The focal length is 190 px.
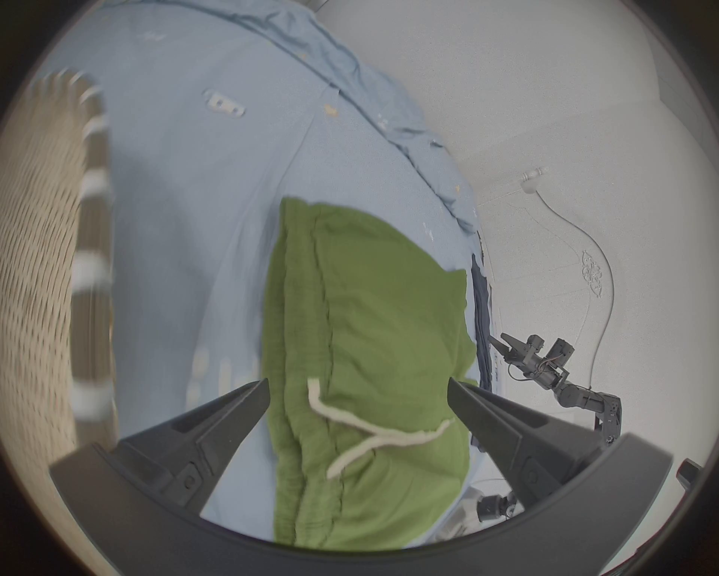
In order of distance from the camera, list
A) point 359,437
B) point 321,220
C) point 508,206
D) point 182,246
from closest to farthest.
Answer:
1. point 182,246
2. point 359,437
3. point 321,220
4. point 508,206

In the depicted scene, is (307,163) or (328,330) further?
(307,163)

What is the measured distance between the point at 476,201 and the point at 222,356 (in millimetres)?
1464

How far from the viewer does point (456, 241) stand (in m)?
0.589

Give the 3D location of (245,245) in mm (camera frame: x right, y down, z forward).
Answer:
(-83, -32, 127)

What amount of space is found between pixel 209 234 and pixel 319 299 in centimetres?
9.1

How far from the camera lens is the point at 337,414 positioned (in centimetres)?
12.0

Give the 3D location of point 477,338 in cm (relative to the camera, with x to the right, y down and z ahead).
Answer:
(37.4, 15.8, 54.8)

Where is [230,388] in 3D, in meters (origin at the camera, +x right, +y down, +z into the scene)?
(-0.080, 0.062, 0.100)

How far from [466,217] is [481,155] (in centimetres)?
112.0

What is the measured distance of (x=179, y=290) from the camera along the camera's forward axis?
0.090 m

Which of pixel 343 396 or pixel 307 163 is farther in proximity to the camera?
pixel 307 163

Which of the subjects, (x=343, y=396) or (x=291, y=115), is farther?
(x=291, y=115)

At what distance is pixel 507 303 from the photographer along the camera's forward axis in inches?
32.76

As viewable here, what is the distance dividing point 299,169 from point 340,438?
0.245 m

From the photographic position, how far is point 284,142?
0.171 m

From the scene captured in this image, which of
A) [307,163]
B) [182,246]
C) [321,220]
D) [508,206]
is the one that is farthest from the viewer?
[508,206]

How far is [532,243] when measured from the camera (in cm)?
79.7

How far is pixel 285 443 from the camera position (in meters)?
0.098

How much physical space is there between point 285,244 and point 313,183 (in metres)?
0.098

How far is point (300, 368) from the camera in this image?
11.4 cm

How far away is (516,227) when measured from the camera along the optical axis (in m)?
0.878

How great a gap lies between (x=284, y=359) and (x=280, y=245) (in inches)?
3.11
